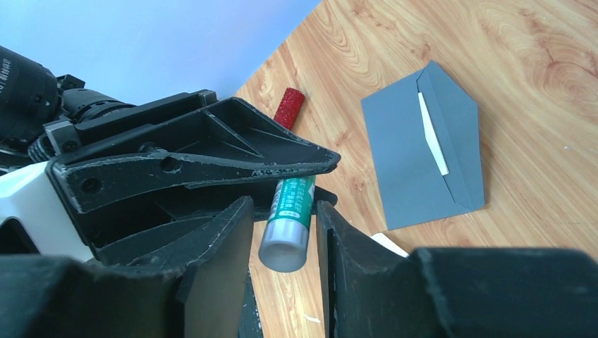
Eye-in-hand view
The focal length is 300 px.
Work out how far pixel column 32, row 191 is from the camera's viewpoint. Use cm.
about 13.3 cm
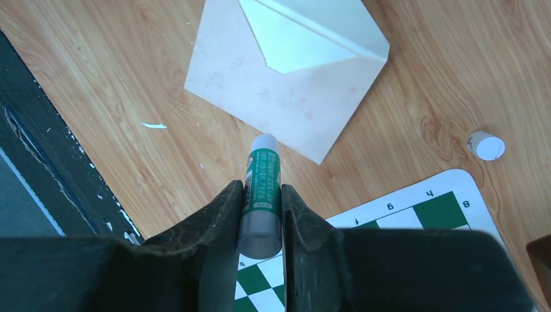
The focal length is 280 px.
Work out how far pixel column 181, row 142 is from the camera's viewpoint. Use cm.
about 31.1 cm
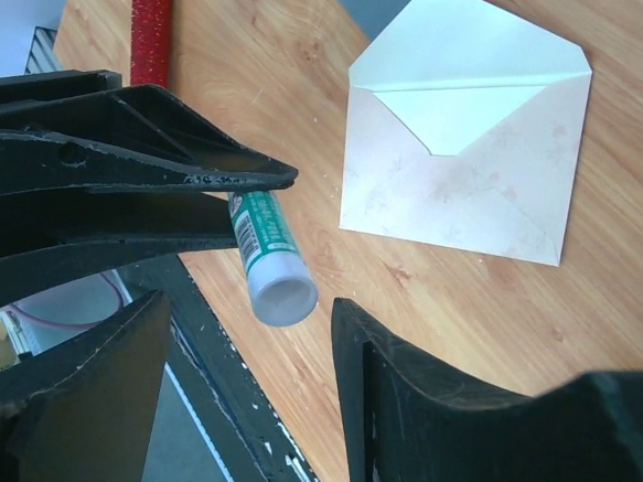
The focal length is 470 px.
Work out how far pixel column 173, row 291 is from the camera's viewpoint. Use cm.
about 55.1 cm
